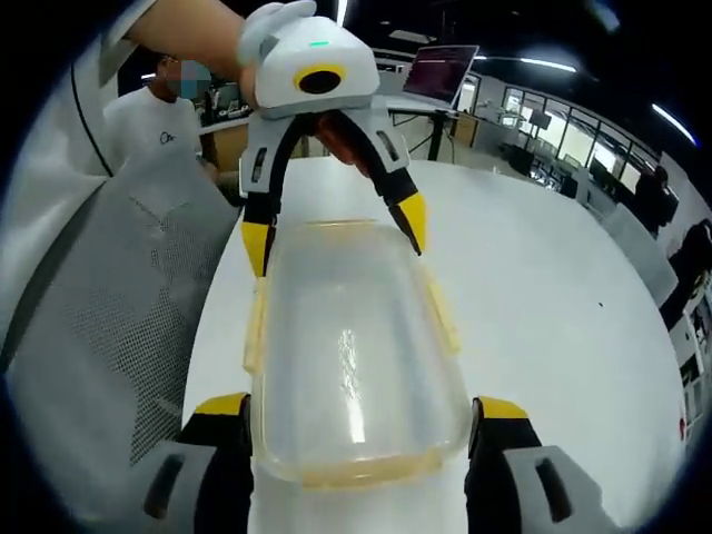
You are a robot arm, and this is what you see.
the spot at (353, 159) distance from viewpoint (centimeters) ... 18.0
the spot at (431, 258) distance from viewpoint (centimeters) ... 28.0
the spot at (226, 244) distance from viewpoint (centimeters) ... 30.8
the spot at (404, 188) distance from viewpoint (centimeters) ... 16.2
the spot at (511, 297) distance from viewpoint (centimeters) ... 24.5
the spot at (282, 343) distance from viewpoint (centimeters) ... 16.4
